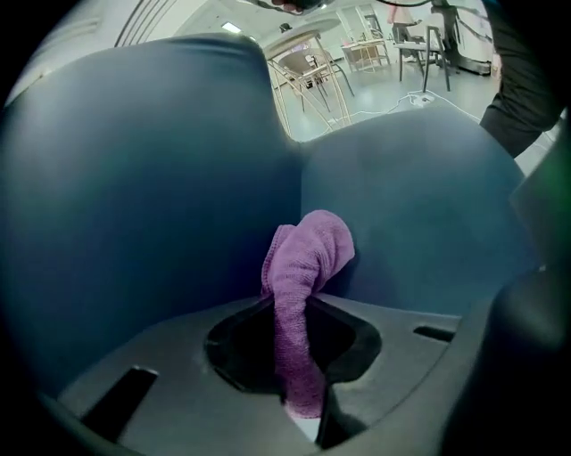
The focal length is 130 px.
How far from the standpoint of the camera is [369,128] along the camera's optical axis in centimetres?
19.1

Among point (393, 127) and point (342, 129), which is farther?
point (342, 129)

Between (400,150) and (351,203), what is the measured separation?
119 millimetres

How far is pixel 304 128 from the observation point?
111.1cm

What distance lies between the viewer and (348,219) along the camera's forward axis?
154mm

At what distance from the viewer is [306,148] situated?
24.5 cm

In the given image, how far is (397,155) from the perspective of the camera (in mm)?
148

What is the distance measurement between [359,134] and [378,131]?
1.33 inches

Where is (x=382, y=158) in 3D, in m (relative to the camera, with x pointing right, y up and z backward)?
(0.137, 0.098, -0.159)

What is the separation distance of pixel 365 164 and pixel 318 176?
0.241ft

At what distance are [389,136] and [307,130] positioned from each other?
117.2 cm

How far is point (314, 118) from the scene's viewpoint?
1122 millimetres

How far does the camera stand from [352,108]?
89.4 cm

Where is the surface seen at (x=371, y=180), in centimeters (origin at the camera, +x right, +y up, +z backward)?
(11.2, 6.2, -15.7)

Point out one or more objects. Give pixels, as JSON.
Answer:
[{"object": "backrest", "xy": [142, 196]}, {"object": "cloth", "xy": [308, 254]}, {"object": "seat", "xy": [419, 213]}]

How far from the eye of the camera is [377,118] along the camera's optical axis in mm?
191

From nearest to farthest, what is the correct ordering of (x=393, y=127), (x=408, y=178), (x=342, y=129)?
(x=408, y=178) → (x=393, y=127) → (x=342, y=129)

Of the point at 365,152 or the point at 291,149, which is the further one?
the point at 291,149
